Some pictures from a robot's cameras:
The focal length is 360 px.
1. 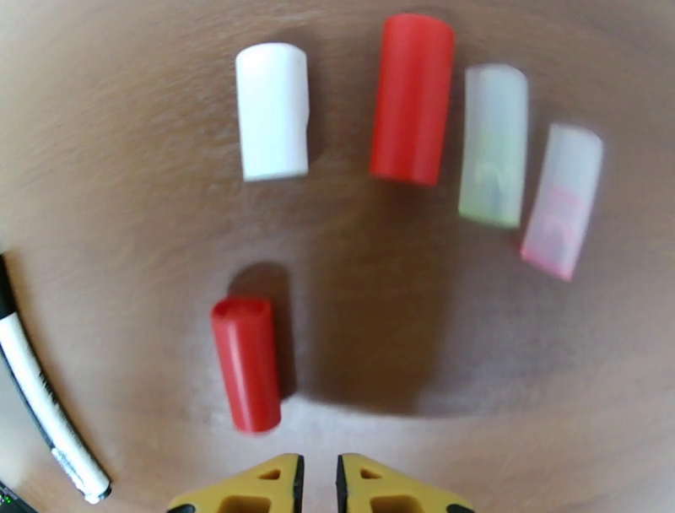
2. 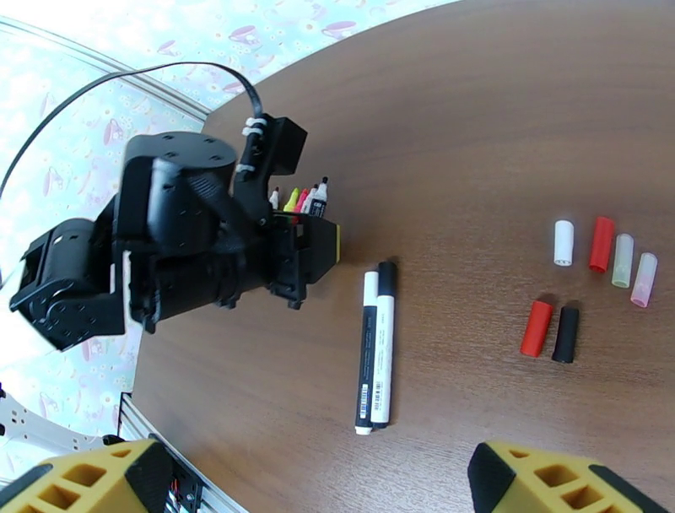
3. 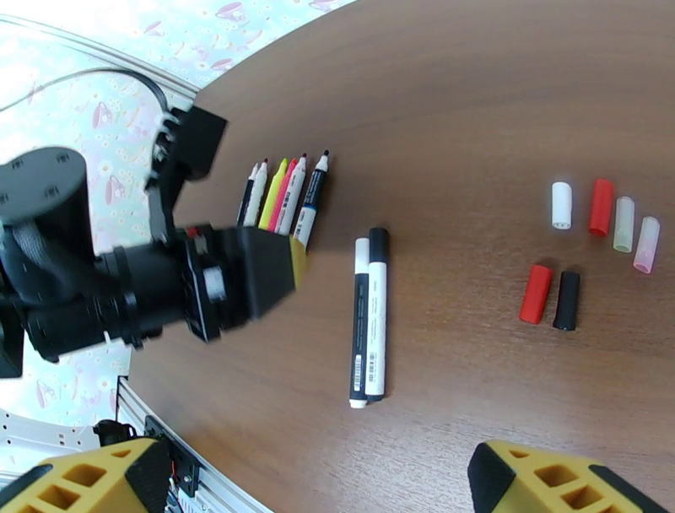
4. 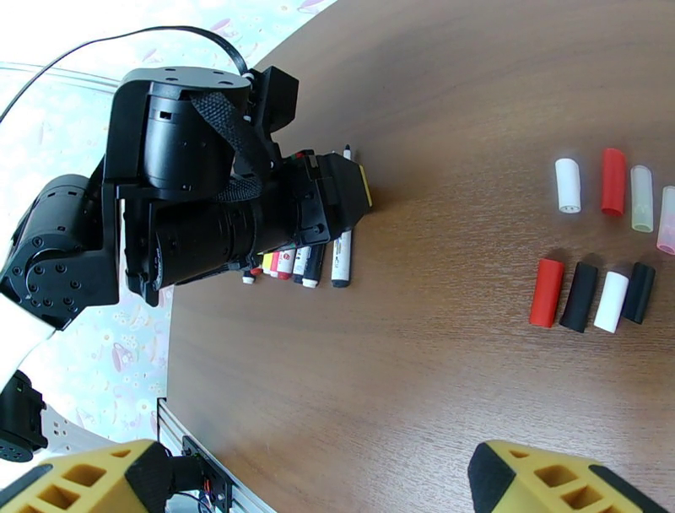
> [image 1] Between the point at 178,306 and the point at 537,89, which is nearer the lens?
the point at 537,89
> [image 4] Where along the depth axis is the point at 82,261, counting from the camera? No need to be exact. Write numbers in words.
one hundred forty-three millimetres
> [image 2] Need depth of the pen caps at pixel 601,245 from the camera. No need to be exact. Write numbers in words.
one hundred ninety-two millimetres
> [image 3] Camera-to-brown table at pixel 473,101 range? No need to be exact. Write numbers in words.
two hundred seventy-one millimetres
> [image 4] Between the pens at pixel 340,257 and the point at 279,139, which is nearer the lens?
the pens at pixel 340,257
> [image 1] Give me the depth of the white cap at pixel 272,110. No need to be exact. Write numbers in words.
seventy-two millimetres
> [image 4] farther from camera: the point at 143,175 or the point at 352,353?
the point at 352,353
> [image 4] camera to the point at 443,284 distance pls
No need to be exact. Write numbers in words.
two hundred forty-four millimetres
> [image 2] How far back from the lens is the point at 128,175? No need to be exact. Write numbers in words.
one hundred sixty-nine millimetres
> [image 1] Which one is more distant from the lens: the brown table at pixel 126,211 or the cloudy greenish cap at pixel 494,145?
the brown table
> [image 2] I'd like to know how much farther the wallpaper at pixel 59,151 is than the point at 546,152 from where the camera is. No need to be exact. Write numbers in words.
three hundred nine millimetres
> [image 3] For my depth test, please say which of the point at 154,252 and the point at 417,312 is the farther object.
the point at 417,312
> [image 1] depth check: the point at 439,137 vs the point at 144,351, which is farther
the point at 144,351
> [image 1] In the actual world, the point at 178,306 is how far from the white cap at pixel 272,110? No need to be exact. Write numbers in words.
sixty-seven millimetres
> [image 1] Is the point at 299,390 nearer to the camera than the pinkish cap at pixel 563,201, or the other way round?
the pinkish cap at pixel 563,201
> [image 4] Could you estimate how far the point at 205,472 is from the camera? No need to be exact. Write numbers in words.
four hundred eighty-one millimetres
